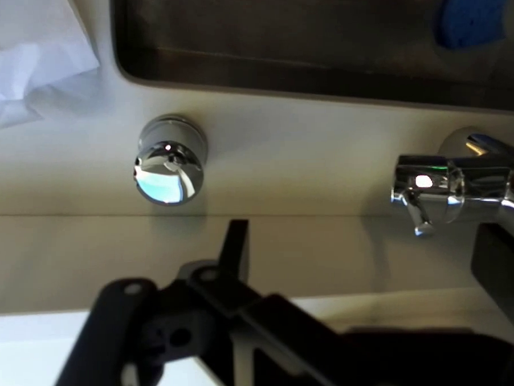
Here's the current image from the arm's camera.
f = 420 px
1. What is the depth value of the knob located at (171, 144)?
24.7 centimetres
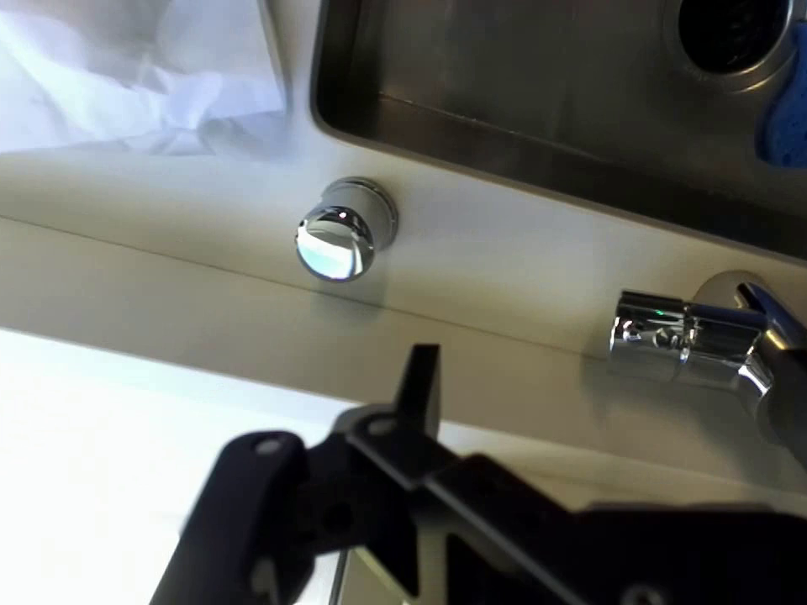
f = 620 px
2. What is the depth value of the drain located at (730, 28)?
48.5 centimetres
